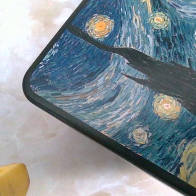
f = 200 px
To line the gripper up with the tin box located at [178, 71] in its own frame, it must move 41mm up.
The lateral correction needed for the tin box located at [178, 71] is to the right.
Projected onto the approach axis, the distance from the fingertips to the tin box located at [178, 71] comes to 32mm.
